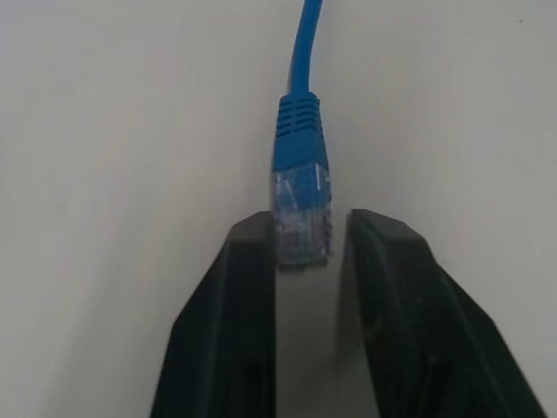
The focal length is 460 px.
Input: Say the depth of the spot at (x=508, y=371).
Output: It's 2.5 in away.
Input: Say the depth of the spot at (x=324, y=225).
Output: It's 3.7 in away.
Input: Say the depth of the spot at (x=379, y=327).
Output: It's 3.0 in away.
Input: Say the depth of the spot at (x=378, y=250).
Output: It's 3.0 in away.
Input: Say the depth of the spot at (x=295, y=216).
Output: It's 3.6 in away.
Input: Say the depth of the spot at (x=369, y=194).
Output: It's 4.1 in away.
